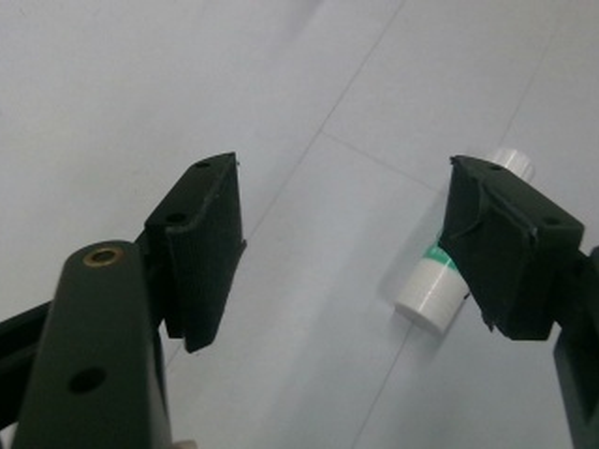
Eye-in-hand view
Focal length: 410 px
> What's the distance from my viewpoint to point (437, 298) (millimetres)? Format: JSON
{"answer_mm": 176}
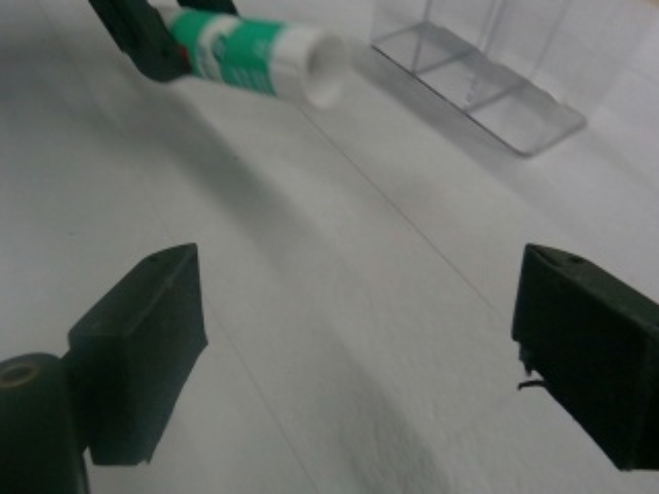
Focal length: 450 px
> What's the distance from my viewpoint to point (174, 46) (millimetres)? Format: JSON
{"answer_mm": 165}
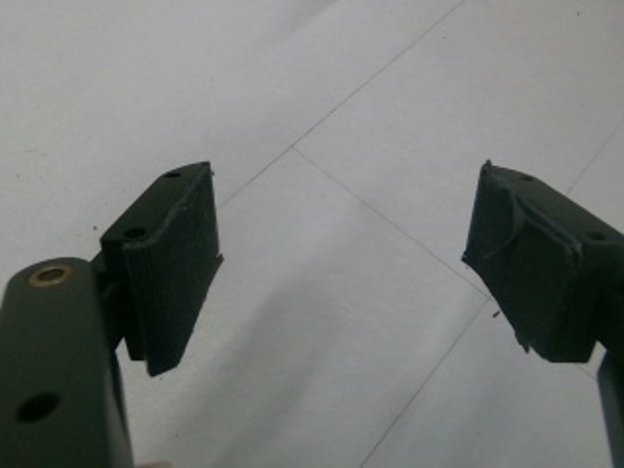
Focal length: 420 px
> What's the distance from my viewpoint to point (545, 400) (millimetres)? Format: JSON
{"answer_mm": 126}
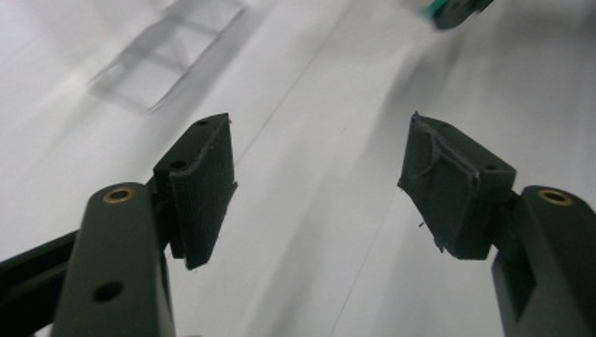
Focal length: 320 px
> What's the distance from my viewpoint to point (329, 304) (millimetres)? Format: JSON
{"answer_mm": 156}
